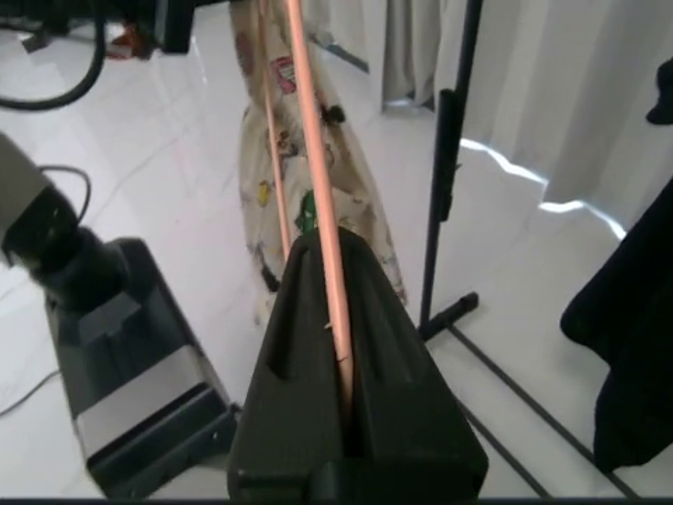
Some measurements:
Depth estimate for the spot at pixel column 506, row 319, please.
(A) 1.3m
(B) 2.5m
A
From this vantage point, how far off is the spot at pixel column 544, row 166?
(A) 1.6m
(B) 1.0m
A
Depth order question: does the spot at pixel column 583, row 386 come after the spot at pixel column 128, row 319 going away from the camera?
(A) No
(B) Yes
B
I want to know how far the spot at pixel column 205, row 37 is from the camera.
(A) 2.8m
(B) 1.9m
A
